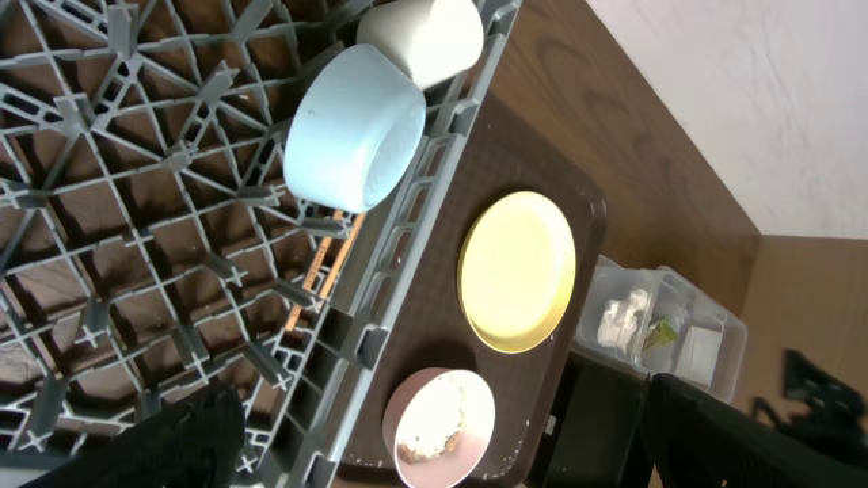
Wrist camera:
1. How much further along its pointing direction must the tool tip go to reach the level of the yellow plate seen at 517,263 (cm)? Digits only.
38.4
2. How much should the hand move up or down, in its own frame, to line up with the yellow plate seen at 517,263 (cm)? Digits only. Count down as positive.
17.5
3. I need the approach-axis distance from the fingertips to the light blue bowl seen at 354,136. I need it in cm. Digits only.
19.4
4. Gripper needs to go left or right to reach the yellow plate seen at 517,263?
right
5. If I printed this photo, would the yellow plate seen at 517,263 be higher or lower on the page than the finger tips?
higher
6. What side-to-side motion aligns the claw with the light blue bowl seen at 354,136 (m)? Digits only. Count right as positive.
-0.049
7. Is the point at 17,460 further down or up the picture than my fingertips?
down
